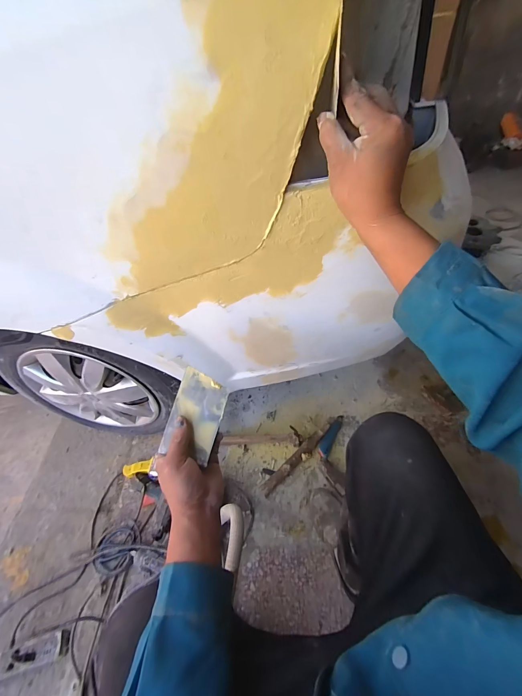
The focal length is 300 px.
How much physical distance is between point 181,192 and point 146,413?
715 millimetres

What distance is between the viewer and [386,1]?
0.427 m

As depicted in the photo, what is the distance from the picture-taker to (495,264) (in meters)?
1.531

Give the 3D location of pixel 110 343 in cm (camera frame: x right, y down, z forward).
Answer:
(-29.2, -0.9, 58.3)

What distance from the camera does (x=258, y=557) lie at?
81.9cm

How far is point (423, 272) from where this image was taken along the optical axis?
0.307 m

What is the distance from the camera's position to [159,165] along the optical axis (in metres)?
0.368

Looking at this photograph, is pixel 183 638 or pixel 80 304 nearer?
pixel 183 638

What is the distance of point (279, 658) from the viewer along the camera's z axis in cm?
37.7

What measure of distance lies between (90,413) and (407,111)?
1109mm

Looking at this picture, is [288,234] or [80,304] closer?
[288,234]

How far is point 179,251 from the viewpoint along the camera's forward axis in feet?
1.498

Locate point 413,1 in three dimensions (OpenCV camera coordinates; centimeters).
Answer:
(21.9, -49.7, 43.1)

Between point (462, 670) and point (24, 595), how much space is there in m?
1.096

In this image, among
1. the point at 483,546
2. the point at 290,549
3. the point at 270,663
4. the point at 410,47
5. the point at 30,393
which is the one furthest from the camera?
the point at 30,393

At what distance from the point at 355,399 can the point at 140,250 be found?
0.892 m

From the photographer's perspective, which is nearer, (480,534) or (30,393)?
(480,534)

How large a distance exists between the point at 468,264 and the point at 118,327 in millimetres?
543

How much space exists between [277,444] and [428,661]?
0.792 meters

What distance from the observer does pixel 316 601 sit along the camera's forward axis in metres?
0.750

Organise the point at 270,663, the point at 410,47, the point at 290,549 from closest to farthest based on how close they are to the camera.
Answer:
the point at 270,663
the point at 410,47
the point at 290,549

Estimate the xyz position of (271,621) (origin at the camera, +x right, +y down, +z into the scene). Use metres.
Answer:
(0.025, 0.668, 0.735)

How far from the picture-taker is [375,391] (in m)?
1.105
